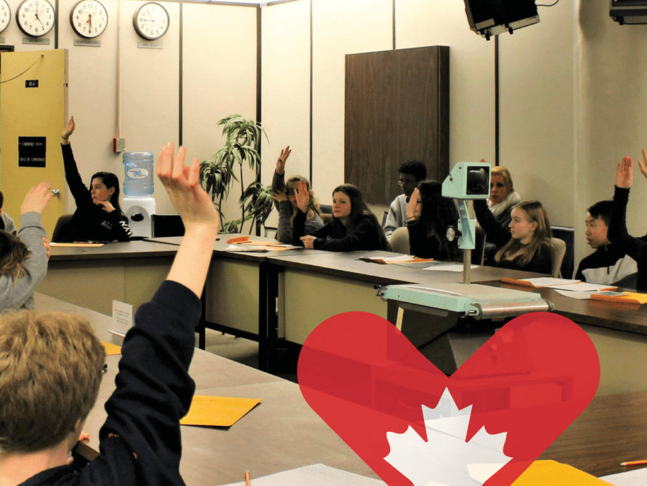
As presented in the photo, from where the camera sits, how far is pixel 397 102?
801 centimetres

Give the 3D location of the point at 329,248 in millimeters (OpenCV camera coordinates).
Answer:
(43, 40, 6255)

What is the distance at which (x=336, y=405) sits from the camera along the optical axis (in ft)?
5.38

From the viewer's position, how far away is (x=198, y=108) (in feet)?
32.2

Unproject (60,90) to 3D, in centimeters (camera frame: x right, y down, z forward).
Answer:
(-256, -149, 853)

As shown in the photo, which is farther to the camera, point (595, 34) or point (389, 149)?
point (389, 149)

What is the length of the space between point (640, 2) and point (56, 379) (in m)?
5.02

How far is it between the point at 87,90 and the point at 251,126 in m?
1.78

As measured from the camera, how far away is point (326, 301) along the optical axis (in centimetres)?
541

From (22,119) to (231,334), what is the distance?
142 inches

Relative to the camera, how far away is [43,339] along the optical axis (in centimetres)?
130

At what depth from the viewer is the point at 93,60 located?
9186 millimetres

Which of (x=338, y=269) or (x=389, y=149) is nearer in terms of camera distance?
(x=338, y=269)

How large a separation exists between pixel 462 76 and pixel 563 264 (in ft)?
6.45

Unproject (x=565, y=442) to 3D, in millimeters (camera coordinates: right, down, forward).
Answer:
(575, 473, 2160)

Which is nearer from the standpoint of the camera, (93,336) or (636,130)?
(93,336)

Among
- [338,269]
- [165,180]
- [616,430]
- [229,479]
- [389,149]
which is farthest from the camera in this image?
[389,149]

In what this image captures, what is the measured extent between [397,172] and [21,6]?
13.7 ft

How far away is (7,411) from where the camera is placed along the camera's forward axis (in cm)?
124

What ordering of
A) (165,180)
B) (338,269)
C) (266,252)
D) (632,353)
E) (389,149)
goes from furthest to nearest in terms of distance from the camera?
1. (389,149)
2. (266,252)
3. (338,269)
4. (632,353)
5. (165,180)

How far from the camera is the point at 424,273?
16.1ft

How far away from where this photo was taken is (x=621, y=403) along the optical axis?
8.37 feet

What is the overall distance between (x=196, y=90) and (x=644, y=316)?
6997mm
